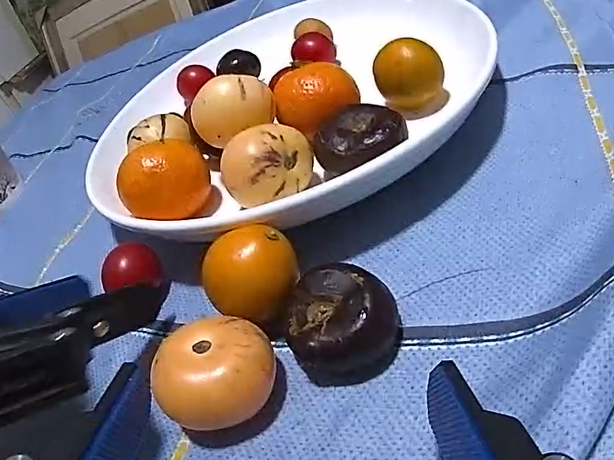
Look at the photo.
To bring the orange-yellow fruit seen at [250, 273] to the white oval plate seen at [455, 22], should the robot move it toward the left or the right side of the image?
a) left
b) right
b
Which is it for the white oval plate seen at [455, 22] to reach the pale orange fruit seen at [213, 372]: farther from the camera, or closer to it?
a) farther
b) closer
b
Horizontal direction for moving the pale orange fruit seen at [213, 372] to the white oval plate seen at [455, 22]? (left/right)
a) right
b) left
a
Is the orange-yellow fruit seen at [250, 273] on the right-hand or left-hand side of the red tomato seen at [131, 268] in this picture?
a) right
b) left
a
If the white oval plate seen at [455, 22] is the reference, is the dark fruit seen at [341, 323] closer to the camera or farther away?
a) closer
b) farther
a
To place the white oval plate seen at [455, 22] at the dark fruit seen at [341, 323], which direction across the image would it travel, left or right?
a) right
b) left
b
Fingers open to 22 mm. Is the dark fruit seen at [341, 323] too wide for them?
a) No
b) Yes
b
